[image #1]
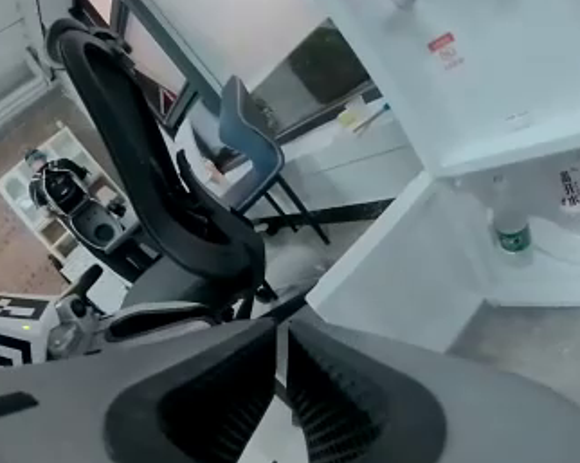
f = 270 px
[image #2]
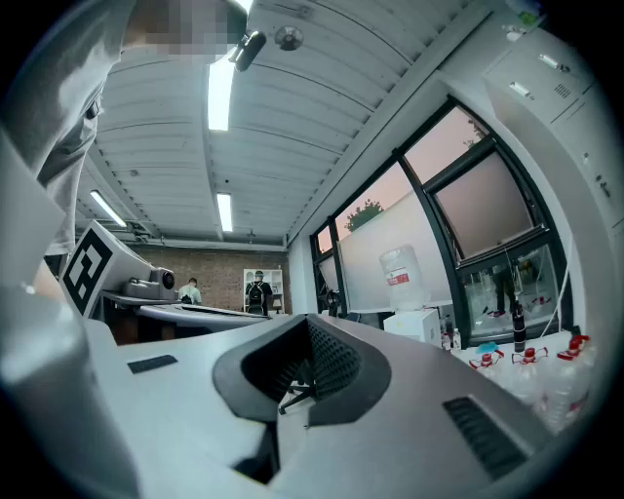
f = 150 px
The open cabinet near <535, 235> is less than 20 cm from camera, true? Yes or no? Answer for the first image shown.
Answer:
no
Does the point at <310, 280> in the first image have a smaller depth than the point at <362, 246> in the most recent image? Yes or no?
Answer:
yes
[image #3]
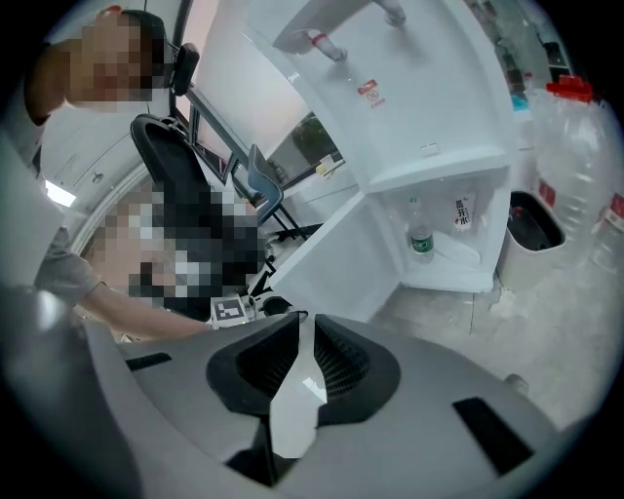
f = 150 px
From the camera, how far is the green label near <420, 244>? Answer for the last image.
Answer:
37.0 cm
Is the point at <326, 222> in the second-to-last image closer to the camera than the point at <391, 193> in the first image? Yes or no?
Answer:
no
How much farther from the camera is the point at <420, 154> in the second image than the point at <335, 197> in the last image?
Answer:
44.4 cm
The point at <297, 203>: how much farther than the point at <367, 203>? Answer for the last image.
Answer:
72.8 cm
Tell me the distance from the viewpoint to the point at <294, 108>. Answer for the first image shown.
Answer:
141.6 cm
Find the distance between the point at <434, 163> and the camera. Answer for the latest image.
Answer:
18.2 cm
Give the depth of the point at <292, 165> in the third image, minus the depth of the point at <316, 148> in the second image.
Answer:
-52.1 cm
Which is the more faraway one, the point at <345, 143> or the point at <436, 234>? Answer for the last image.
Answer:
the point at <436, 234>
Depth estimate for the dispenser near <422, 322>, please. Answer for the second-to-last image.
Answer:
67.9 cm
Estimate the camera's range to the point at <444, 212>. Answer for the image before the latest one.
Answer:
112.2 cm
